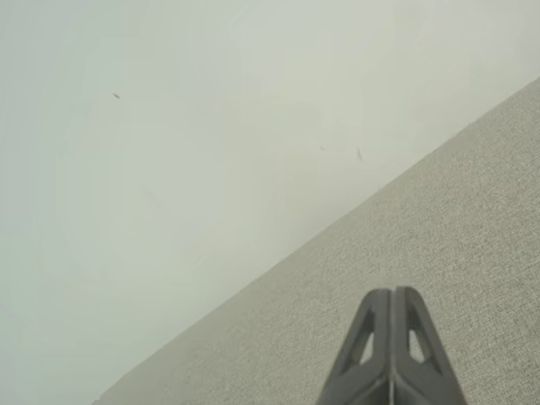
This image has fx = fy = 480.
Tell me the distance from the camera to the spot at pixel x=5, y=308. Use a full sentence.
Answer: Looking through the camera, the spot at pixel x=5, y=308 is about 36.3 inches away.
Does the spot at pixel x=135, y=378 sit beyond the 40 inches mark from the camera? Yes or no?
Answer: no
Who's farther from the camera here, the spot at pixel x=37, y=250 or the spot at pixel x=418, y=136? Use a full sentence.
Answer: Depth comparison of the spot at pixel x=37, y=250 and the spot at pixel x=418, y=136: the farther is the spot at pixel x=37, y=250.
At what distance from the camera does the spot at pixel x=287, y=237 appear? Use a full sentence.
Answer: Along the camera's viewing axis, the spot at pixel x=287, y=237 is 29.2 inches out.
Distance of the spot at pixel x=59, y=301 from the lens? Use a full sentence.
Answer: From the lens, the spot at pixel x=59, y=301 is about 35.0 inches away.
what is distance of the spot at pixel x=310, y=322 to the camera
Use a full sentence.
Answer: The z-distance from the camera to the spot at pixel x=310, y=322 is 14.1 inches.
